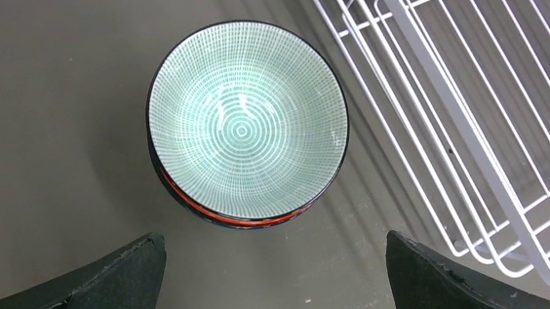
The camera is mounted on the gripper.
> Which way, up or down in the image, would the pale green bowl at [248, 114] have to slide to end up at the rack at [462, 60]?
up
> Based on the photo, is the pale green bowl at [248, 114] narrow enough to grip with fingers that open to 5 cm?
no
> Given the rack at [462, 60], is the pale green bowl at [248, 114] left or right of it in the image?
left
